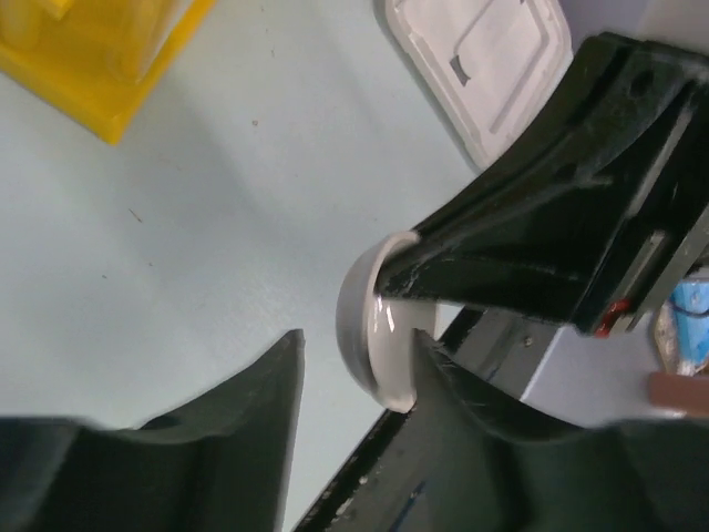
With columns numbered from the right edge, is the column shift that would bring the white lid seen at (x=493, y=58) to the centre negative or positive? positive
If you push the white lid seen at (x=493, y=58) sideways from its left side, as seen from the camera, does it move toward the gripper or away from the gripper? away from the gripper
